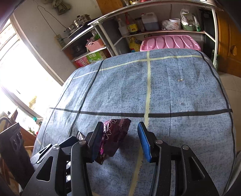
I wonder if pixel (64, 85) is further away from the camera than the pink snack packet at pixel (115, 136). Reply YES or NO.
YES

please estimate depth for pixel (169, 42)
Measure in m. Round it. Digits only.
0.60

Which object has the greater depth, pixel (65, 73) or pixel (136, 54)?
pixel (65, 73)

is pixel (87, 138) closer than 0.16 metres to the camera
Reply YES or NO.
YES

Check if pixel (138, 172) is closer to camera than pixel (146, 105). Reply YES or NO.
YES

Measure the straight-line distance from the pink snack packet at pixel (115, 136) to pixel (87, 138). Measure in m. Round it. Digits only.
0.04

